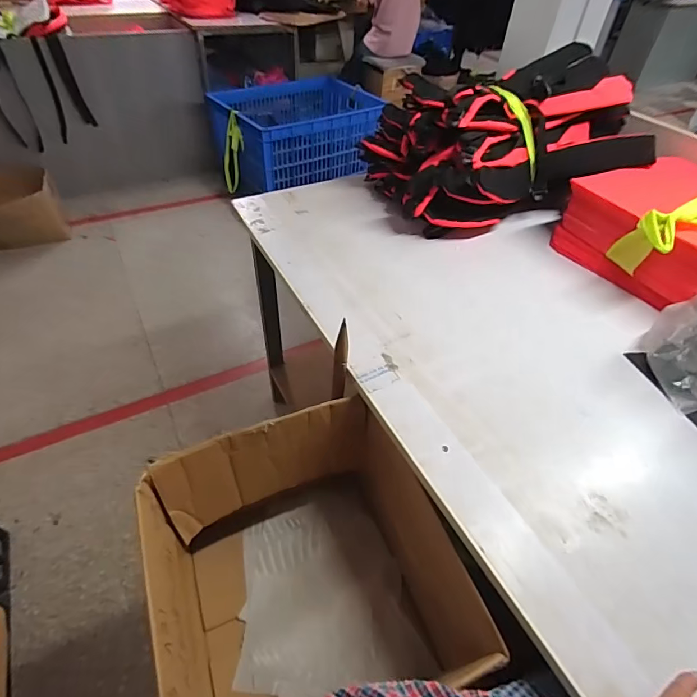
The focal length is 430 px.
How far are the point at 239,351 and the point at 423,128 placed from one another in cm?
119.5

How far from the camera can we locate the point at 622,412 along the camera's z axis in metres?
0.638

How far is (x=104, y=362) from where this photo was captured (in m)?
1.584

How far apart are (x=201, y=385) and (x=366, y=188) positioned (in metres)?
0.901

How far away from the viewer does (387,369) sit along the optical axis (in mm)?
680

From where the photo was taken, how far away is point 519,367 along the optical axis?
68.6 cm

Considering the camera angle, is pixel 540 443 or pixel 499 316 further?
pixel 499 316

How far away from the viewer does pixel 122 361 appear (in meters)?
1.599

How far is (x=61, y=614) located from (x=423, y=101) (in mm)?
1475

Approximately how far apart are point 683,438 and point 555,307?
0.293 meters

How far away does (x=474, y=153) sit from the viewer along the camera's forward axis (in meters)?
0.875

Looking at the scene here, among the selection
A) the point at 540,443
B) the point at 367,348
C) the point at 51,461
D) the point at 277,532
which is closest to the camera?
the point at 540,443

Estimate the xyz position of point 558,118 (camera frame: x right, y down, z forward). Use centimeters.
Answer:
(46.0, -50.3, 94.3)

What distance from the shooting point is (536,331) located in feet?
2.471

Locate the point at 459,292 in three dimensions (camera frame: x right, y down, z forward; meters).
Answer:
(0.216, -0.109, 0.834)

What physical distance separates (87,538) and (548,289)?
4.382ft

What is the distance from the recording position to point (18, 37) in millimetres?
2062

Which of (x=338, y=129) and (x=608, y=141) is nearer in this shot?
(x=608, y=141)

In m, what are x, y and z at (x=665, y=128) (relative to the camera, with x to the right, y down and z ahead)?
(0.752, -0.523, 1.023)

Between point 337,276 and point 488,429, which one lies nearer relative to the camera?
point 488,429

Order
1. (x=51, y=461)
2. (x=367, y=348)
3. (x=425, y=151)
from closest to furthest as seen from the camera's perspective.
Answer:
(x=367, y=348) < (x=425, y=151) < (x=51, y=461)

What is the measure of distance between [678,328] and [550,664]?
56.1 cm

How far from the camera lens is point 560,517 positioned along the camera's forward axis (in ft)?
1.717
